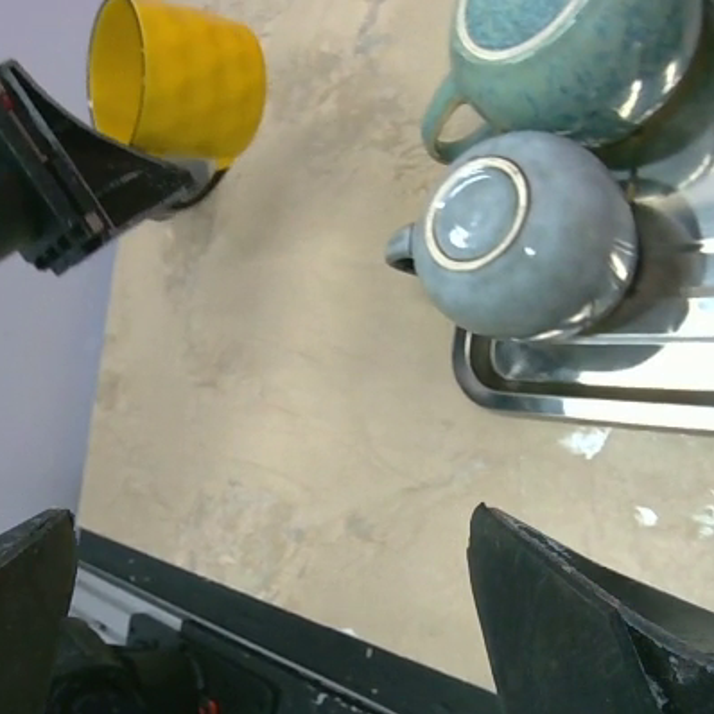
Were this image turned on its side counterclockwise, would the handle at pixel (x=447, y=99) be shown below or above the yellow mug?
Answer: above
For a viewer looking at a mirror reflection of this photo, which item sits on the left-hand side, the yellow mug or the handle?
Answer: the handle
